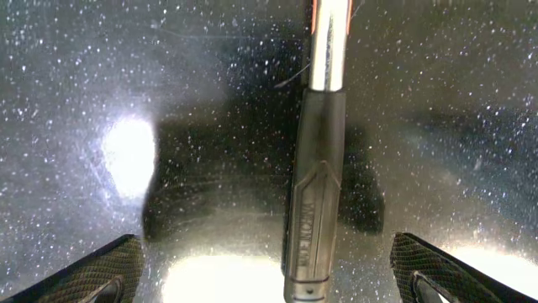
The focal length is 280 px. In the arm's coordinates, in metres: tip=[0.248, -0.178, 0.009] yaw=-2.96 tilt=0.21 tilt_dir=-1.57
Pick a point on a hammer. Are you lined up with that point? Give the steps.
Hammer: pixel (315, 185)
Where the gripper would land: (268, 234)
Error right in the picture ≈ 0.015 m
Error up in the picture ≈ 0.023 m
Picture right, in the arm's axes = (cos(yaw), sin(yaw)) = (cos(-2.96), sin(-2.96)) = (-0.984, -0.181)
Picture up, in the arm's axes = (-sin(yaw), cos(yaw)) = (0.181, -0.984)
Move = error right × picture right + error up × picture up = 0.015 × (-0.984, -0.181) + 0.023 × (0.181, -0.984) = (-0.011, -0.025) m
New position = tip + move = (0.248, -0.178) + (-0.011, -0.025) = (0.237, -0.203) m
Length of the move = √((-0.011)² + (-0.025)²) = 0.027 m
Lined up (within 0.02 m)? 0.027 ≥ 0.02, so no
